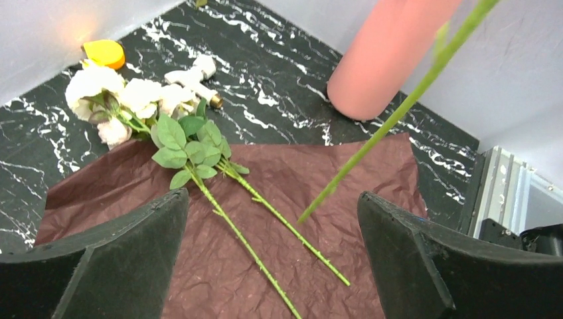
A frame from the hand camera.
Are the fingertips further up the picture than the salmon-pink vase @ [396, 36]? No.
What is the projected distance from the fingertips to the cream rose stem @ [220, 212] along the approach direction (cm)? 11.5
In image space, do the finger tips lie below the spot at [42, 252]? No.
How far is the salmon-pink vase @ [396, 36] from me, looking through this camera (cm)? 41.1
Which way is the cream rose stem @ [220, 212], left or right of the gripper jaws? left
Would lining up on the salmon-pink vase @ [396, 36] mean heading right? Yes.
